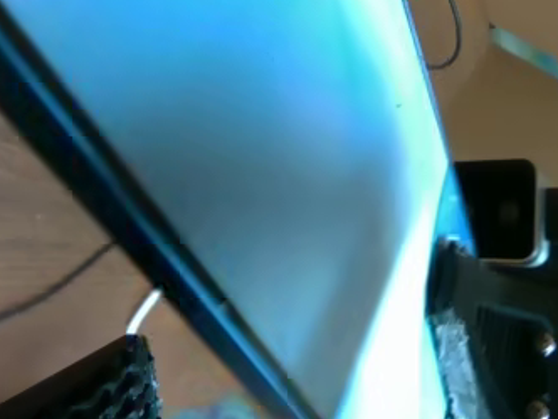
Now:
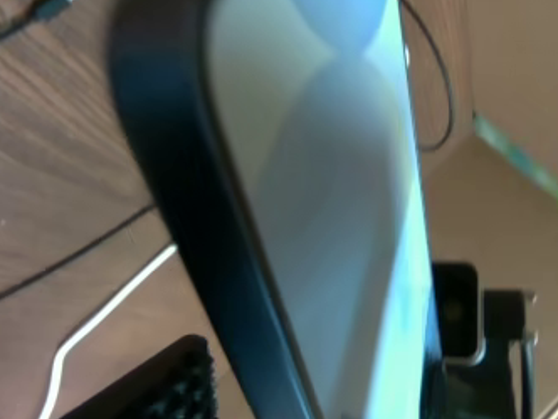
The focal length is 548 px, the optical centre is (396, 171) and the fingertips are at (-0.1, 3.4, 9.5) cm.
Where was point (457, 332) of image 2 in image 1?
[511, 234]
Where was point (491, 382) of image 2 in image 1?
[550, 284]
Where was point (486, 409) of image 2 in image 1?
[526, 303]
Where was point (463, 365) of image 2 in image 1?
[514, 266]
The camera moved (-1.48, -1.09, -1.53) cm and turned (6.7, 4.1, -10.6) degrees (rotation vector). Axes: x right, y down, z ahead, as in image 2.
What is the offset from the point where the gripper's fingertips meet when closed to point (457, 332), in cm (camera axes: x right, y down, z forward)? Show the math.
Match in image 1: (511, 234)
Lens distortion: small
With the camera's turn undone = (511, 234) rotated by (-6.7, -4.1, 10.6) degrees = (453, 316)
Shift in y = 316 - 332 = -16 px
Pixels from centre = 316 - 171 = 145 px
Depth = (focal length · move down - pixels from centre · move ahead) / shift = (548 · (-1.09) - 145 · (-1.53)) / (-16) = (-597.32 - (-221.85)) / (-16) = -375.47 / (-16) = 23.5 cm
Right of the camera = (x - centre x) · depth / focal length = (457 - 396) · 23.5 / 548 = 2.6 cm
Down from the camera = (y - centre y) · depth / focal length = (332 - 171) · 23.5 / 548 = 6.9 cm
From the fingertips = (right, down, depth) - fingertips = (2.6, 6.9, 23.5) - (-0.1, 3.4, 9.5) = (2.7, 3.5, 14.0) cm
If I closed now, would that point be between the fingertips? no
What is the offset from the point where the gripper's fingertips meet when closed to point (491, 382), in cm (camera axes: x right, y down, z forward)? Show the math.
Match in image 1: (550, 284)
Lens distortion: small
With the camera's turn undone = (550, 284) rotated by (-6.7, -4.1, 10.6) degrees = (484, 374)
Shift in y = 374 - 382 = -8 px, too small to triangulate
Depth by eye ≈ 22.1 cm
Right of the camera = (x - centre x) · depth / focal length = (491 - 396) · 22.1 / 548 = 3.8 cm
Down from the camera = (y - centre y) · depth / focal length = (382 - 171) · 22.1 / 548 = 8.5 cm
From the fingertips = (right, down, depth) - fingertips = (3.8, 8.5, 22.1) - (-0.1, 3.4, 9.5) = (3.9, 5.1, 12.6) cm
If I closed now, would that point be between the fingertips? no
